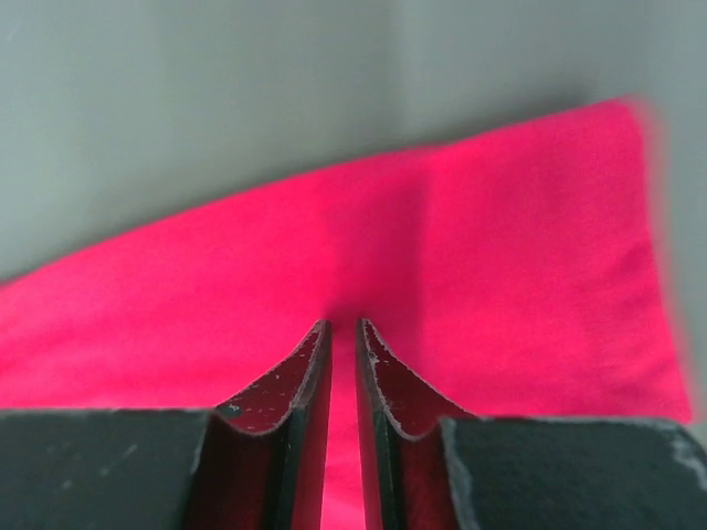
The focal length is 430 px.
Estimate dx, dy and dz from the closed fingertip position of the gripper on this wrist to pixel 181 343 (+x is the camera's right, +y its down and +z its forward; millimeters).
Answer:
(-59, 7, 8)

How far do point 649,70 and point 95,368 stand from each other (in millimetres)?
208

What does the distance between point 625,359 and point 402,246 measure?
0.265ft

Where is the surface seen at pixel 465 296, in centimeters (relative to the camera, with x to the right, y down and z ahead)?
(3.6, 0.9, 14.0)

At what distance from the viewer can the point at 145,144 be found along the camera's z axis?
0.145 metres

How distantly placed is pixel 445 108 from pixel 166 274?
0.353 feet

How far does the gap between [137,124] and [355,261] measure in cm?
8.6

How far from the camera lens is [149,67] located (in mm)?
137

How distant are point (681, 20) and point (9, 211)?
0.225 m

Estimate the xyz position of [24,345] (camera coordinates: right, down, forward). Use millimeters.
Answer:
(-127, 30, 166)

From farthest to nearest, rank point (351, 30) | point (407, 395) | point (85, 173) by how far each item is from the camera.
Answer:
point (85, 173), point (351, 30), point (407, 395)

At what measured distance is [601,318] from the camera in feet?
0.446

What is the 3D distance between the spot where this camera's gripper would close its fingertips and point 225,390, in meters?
0.051

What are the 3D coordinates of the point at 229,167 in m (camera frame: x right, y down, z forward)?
(-0.041, -0.034, 0.143)

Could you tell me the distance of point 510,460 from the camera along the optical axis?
0.032 m

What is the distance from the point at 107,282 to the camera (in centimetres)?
15.4

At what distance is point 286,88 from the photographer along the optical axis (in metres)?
0.133

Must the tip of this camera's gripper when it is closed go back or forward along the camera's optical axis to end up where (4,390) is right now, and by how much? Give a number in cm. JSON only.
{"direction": "forward", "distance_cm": 2.4}

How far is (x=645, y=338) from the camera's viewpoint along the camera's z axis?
136 millimetres

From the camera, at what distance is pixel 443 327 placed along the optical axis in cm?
14.3

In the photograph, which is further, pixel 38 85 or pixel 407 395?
pixel 38 85

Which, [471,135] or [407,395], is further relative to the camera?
[471,135]

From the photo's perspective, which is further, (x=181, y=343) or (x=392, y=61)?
(x=181, y=343)

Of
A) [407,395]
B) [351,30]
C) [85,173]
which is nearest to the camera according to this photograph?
[407,395]

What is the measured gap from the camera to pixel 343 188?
0.443 feet

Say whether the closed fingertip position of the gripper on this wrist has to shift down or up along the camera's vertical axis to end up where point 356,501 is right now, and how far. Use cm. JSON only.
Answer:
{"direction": "down", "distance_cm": 6.9}

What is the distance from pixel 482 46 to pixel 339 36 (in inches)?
1.63
